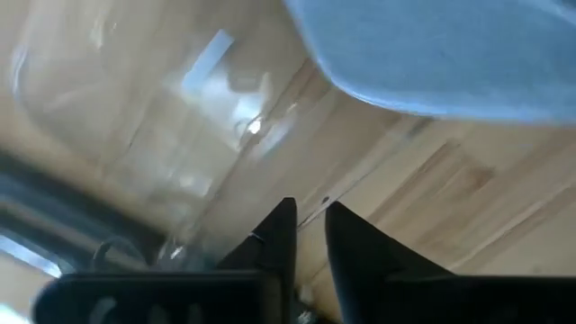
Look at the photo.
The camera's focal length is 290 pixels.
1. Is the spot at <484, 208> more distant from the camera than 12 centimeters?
yes
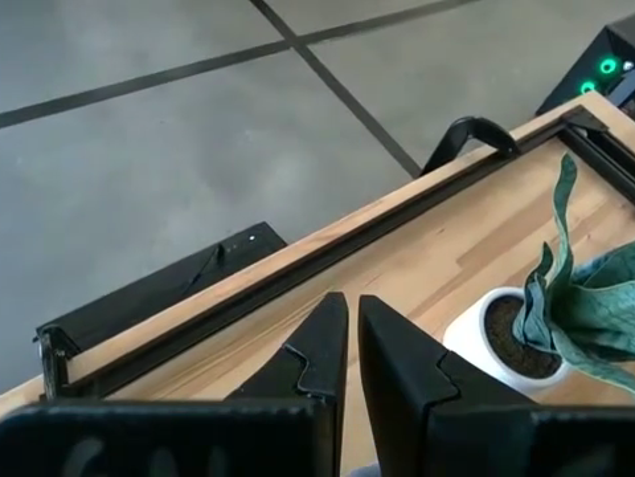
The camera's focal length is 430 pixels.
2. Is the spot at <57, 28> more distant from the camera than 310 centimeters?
no
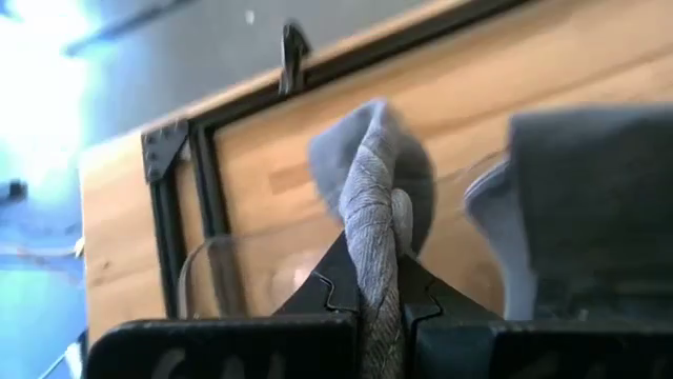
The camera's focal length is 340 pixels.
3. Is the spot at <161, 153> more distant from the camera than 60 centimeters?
no
